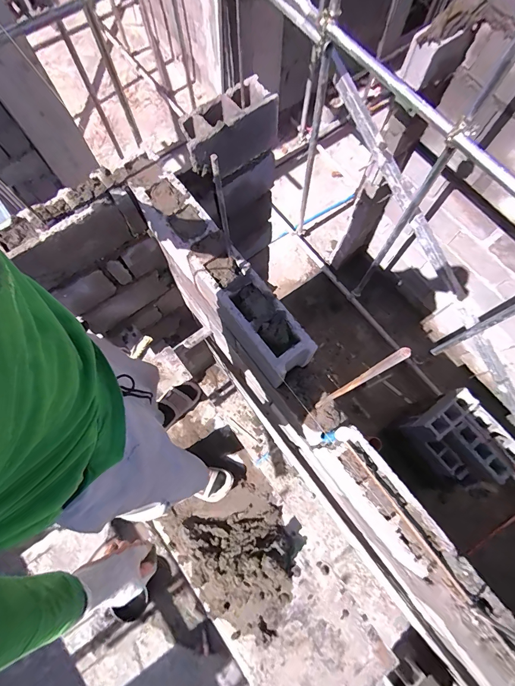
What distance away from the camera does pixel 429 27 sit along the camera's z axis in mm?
1252

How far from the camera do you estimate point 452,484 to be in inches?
88.44

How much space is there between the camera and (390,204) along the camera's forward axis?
7.477 feet

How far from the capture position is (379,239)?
2.570 metres

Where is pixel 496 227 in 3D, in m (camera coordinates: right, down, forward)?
(1.253, -0.607, 1.771)

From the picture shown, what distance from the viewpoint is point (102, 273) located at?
114.8 centimetres

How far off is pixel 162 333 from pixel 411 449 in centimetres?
192.1

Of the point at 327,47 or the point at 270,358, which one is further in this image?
the point at 327,47

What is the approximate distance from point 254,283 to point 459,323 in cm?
209.1

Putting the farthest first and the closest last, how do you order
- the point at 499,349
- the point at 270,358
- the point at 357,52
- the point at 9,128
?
the point at 499,349
the point at 9,128
the point at 357,52
the point at 270,358

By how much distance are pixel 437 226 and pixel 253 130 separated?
1424 millimetres

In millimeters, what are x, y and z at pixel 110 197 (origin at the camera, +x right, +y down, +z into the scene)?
(-414, -413, 954)

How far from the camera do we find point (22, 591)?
371 millimetres

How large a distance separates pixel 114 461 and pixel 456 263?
227.5 cm

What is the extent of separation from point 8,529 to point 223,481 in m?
0.926

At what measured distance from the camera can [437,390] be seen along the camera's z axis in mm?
2579

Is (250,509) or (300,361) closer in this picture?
(300,361)

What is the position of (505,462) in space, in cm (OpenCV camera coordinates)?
(141.2, 67.8, 191.9)

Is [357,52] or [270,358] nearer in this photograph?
[270,358]

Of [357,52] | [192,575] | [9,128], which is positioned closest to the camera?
[192,575]

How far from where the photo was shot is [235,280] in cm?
87.8

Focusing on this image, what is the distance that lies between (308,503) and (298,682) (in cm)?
143.4

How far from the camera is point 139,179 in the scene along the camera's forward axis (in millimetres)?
954
